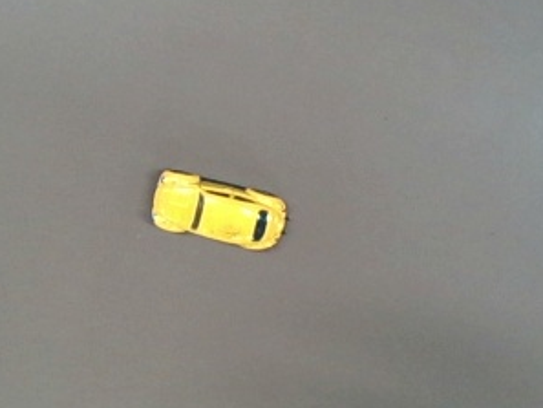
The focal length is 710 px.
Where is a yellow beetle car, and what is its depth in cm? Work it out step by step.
Location: (225, 213)
Edge pixels: (154, 196), (284, 225)
Apparent span = √((284 − 154)² + (225 − 196)²) = 133 px
Actual span ≈ 10.6 cm
Distance from the camera = focal length × actual span / apparent span = 710 × 10.6 / 133 = 56.6 cm
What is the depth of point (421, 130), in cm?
56.5
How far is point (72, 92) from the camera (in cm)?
57.3
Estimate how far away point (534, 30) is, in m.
0.55
